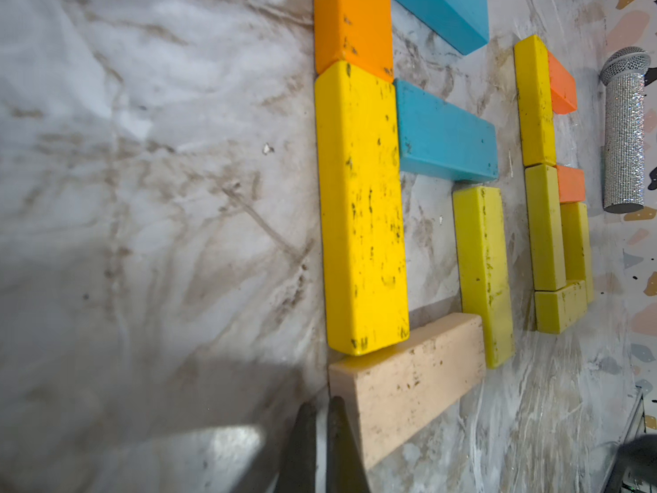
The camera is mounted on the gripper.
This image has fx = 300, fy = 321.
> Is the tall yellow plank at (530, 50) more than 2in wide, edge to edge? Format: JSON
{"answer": false}
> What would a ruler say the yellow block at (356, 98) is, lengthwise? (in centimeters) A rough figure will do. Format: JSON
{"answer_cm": 9}
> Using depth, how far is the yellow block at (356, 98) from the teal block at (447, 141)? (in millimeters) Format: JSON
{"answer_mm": 59}
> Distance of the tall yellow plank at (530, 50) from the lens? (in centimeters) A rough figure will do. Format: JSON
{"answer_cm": 23}
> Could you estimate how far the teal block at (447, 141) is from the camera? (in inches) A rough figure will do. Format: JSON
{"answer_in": 5}
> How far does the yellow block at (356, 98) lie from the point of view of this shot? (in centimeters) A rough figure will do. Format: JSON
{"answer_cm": 10}
